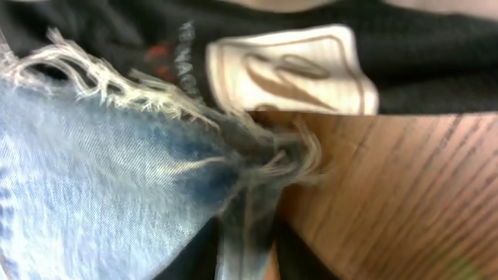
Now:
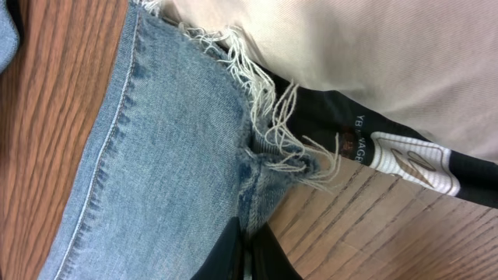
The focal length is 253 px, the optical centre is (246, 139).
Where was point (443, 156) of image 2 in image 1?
[344, 48]
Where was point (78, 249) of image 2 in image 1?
out of view
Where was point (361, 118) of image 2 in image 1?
[189, 25]
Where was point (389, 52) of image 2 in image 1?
out of view
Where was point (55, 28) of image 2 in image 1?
out of view
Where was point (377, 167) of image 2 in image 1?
[229, 101]
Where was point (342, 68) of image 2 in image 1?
out of view
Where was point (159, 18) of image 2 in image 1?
out of view
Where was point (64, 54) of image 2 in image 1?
out of view
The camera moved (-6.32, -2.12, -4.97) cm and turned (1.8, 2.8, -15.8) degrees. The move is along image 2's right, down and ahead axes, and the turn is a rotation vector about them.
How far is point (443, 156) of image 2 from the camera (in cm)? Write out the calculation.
Match in image 1: (344, 48)
Lens distortion: small
Without the rotation = (344, 48) rotated by (-1.8, -2.8, 15.8) degrees = (349, 86)
Parallax in x = 349 - 443 = -94 px
Pixels from centre = 349 - 246 = 103 px
Depth = (focal length · move right - pixels from centre · move ahead) / parallax = (253 · (-6.32) - 103 · (-4.97)) / (-94) = (-1598.96 - (-511.91)) / (-94) = -1087.05 / (-94) = 11.6 cm
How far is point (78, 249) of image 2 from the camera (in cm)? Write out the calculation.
Match in image 1: out of view, so can't triangulate
Depth by eye ≈ 21.9 cm
